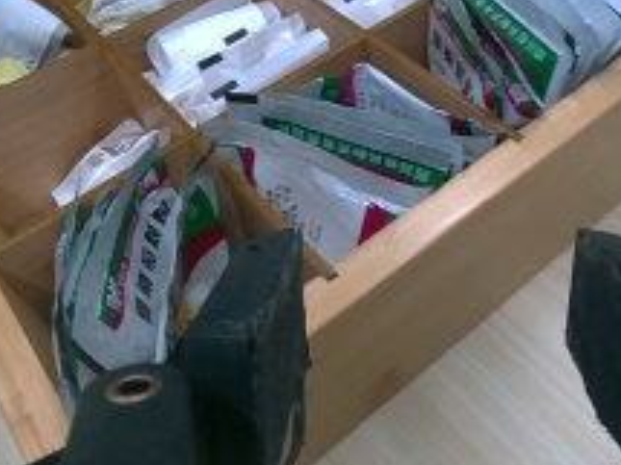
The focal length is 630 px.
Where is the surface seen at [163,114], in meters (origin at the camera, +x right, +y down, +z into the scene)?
(-0.048, -0.039, 0.214)

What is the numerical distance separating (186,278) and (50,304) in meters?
0.050

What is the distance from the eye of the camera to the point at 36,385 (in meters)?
0.157

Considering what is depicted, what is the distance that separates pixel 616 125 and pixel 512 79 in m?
0.040

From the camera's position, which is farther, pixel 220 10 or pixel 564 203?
pixel 220 10

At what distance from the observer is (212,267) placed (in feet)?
0.630

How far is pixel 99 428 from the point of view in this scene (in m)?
0.064

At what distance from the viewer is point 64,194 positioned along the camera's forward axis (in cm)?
26.3

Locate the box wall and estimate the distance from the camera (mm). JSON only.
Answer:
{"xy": [495, 235], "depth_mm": 185}

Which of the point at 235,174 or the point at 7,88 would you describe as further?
the point at 7,88

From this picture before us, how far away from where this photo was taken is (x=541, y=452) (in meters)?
0.196

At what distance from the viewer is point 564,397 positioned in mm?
205

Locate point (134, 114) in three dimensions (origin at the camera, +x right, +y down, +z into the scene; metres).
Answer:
(-0.070, -0.048, 0.262)

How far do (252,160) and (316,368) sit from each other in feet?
0.236

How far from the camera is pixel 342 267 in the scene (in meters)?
0.162

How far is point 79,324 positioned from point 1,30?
0.159 metres

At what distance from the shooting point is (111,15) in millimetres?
282

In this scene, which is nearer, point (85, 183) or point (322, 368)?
point (322, 368)
